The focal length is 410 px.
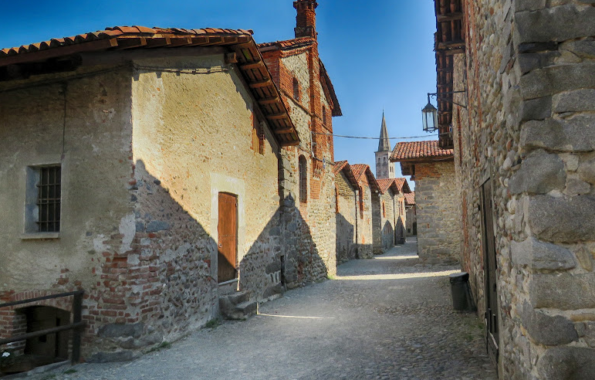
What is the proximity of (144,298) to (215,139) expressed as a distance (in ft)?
10.1

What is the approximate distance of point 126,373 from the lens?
4709 millimetres

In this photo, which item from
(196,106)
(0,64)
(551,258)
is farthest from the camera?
(196,106)

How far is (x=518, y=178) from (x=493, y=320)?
2393 mm

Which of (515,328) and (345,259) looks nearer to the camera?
(515,328)

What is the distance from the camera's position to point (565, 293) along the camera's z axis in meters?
2.40

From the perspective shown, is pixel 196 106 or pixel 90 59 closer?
pixel 90 59

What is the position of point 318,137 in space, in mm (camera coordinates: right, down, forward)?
(668, -1674, 13078)

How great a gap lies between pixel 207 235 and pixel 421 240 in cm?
1034

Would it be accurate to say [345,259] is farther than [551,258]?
Yes

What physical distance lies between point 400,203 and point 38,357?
3049 centimetres

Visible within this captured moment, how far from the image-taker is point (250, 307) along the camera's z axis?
24.7 feet

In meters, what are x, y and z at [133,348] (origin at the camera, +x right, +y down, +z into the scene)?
(-2.09, 2.01, 5.19)

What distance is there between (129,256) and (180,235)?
1.05 m

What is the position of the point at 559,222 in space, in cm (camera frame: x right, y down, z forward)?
(156, 19, 242)

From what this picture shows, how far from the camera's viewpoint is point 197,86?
6744mm

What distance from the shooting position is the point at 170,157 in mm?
6035

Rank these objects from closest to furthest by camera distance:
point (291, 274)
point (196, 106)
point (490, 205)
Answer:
point (490, 205) → point (196, 106) → point (291, 274)

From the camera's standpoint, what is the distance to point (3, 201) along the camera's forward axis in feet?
18.9

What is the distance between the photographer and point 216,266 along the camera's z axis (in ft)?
23.7

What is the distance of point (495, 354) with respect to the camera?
4.24 meters

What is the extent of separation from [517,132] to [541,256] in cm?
82

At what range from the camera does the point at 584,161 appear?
243 cm
